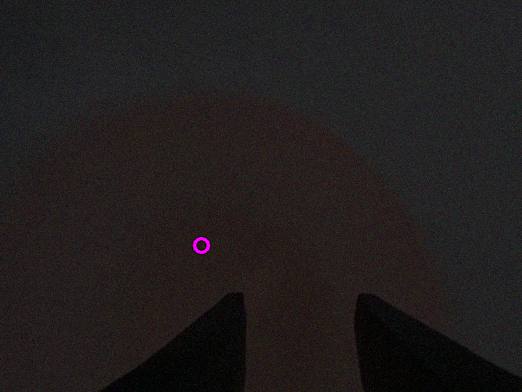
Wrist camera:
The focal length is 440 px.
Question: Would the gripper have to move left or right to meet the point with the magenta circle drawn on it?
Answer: Left.

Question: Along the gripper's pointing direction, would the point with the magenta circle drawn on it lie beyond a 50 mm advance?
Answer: Yes.

